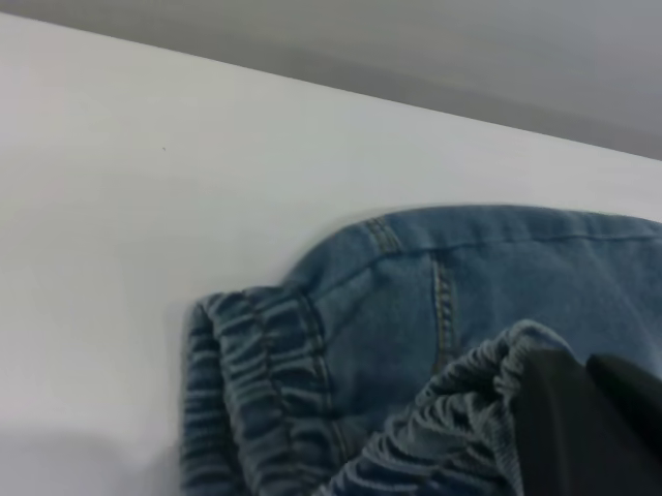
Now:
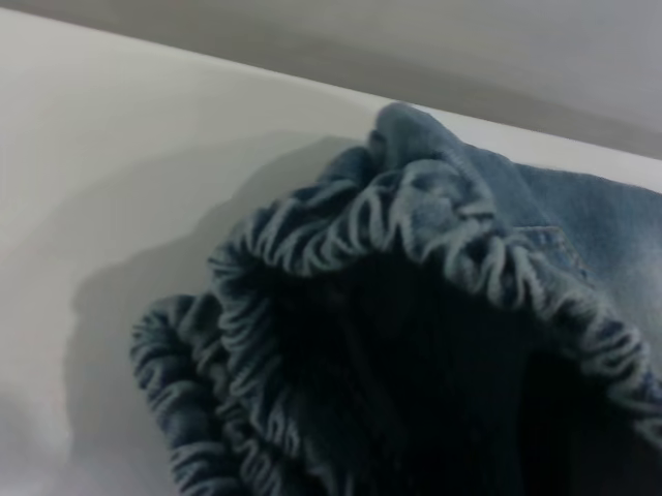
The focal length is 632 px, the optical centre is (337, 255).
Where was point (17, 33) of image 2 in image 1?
[254, 83]
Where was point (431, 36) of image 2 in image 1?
[536, 78]
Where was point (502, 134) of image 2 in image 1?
[593, 152]
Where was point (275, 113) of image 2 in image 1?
[404, 130]
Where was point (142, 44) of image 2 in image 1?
[322, 88]
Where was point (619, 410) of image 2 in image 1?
on the gripper
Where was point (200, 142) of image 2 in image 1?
[354, 147]
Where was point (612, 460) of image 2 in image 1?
on the gripper
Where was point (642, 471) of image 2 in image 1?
on the gripper
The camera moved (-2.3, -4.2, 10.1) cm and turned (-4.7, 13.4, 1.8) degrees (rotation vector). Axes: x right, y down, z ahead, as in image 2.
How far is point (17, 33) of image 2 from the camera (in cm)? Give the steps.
In image 1: (254, 83)
Lens distortion: small
With the camera's turn undone = (254, 83) rotated by (4.7, -13.4, -1.8) degrees = (84, 18)
Shift in x = 84 − 17 = 67 px
Pixels from centre = 84 − 337 = -253 px
Depth = (focal length × move right − pixels from centre × move ahead) / shift = (632 × (-2.3) − (-253) × 10.1) / 67 = (-1453.6 − (-2555.3)) / 67 = 1101.7 / 67 = 16.4 cm
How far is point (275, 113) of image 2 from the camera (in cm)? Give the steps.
In image 1: (404, 130)
Lens distortion: small
With the camera's turn undone = (404, 130) rotated by (4.7, -13.4, -1.8) degrees = (250, 75)
Shift in y = 75 − 113 = -38 px
Pixels from centre = 75 − 255 = -180 px
Depth = (focal length × move down − pixels from centre × move ahead) / shift = (632 × (-4.2) − (-180) × 10.1) / (-38) = (-2654.4 − (-1818)) / (-38) = -836.4 / (-38) = 22.0 cm
